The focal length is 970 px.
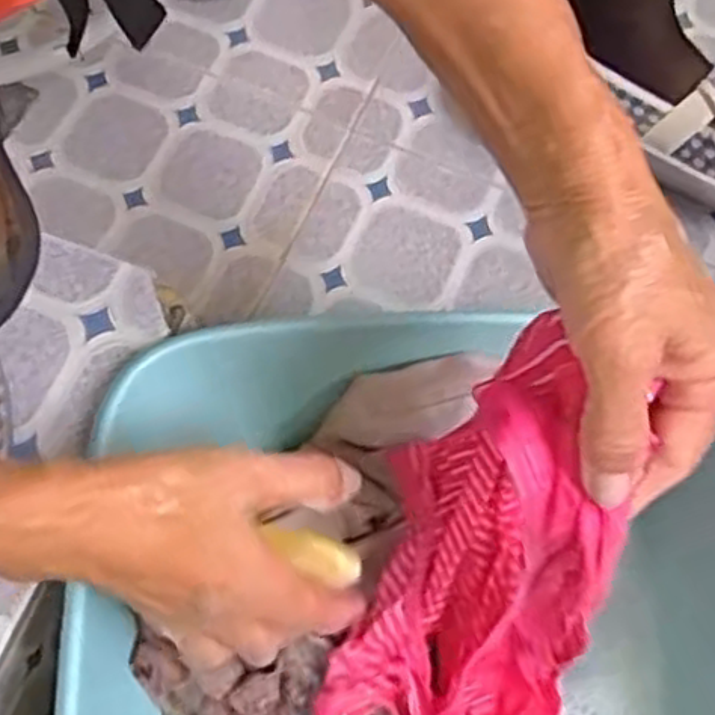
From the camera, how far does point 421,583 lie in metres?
0.47

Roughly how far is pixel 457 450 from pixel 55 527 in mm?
182

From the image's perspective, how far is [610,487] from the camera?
1.157 feet

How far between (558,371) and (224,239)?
33.8cm

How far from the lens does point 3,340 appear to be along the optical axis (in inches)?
19.90

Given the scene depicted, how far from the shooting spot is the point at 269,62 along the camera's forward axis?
0.71 meters

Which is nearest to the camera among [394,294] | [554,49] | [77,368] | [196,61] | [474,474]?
[554,49]

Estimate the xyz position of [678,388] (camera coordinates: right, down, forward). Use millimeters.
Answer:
(116, 11, 351)

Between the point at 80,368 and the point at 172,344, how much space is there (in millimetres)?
50

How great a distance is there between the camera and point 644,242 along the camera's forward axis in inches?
13.10

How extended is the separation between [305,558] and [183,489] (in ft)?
0.29

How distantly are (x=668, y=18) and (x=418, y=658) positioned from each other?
1.358 feet

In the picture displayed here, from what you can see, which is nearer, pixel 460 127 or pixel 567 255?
pixel 567 255

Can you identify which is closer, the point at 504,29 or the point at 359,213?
the point at 504,29

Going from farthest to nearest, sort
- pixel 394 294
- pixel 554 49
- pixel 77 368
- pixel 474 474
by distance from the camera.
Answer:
pixel 394 294 > pixel 77 368 > pixel 474 474 > pixel 554 49

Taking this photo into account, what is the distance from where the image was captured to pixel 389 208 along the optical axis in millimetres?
659

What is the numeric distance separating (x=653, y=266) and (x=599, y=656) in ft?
0.92

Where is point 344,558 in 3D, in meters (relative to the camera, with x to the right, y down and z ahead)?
(-0.006, 0.091, 0.453)

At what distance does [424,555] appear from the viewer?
1.569ft

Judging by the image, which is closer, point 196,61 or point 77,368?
point 77,368

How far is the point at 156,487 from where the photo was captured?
1.239 ft

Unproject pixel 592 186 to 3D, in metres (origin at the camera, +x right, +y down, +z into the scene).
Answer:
(0.082, -0.060, 0.335)

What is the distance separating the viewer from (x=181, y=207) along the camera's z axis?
26.30 inches
